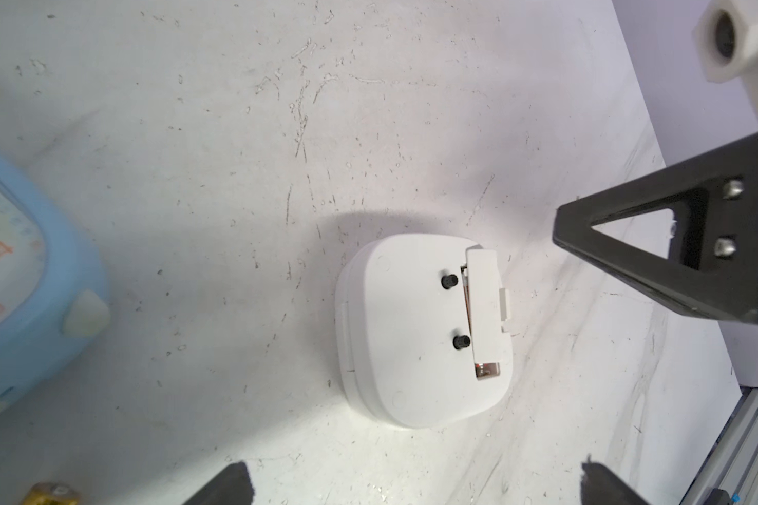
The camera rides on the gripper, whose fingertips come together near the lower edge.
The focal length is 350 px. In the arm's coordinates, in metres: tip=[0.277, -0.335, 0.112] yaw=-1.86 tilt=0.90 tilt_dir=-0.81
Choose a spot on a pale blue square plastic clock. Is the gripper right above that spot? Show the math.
Pale blue square plastic clock: pixel (21, 287)
Where the gripper would land: (319, 444)
Error right in the image ≈ -0.103 m
Error up in the image ≈ 0.051 m
Image right, in the arm's axes = (cos(yaw), sin(yaw)) = (cos(-1.86), sin(-1.86)) = (-0.285, -0.958)
Image up, in the arm's axes = (-sin(yaw), cos(yaw)) = (0.958, -0.285)
Move = error right * image right + error up * image up = -0.103 * (-0.285, -0.958) + 0.051 * (0.958, -0.285) = (0.078, 0.084) m
New position = tip + move = (0.277, -0.335) + (0.078, 0.084) = (0.355, -0.251) m
Distance to move = sqrt(0.078^2 + 0.084^2) = 0.115 m
Lined up (within 0.02 m)? 0.115 >= 0.02, so no
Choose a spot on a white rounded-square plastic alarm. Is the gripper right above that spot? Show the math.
White rounded-square plastic alarm: pixel (422, 299)
Where the gripper would land: (319, 444)
Error right in the image ≈ 0.033 m
Error up in the image ≈ 0.064 m
Image right, in the arm's axes = (cos(yaw), sin(yaw)) = (cos(-1.86), sin(-1.86)) = (-0.285, -0.958)
Image up, in the arm's axes = (-sin(yaw), cos(yaw)) = (0.958, -0.285)
Move = error right * image right + error up * image up = 0.033 * (-0.285, -0.958) + 0.064 * (0.958, -0.285) = (0.052, -0.050) m
New position = tip + move = (0.277, -0.335) + (0.052, -0.050) = (0.329, -0.385) m
Distance to move = sqrt(0.052^2 + (-0.050)^2) = 0.072 m
Lined up (within 0.02 m)? 0.072 >= 0.02, so no
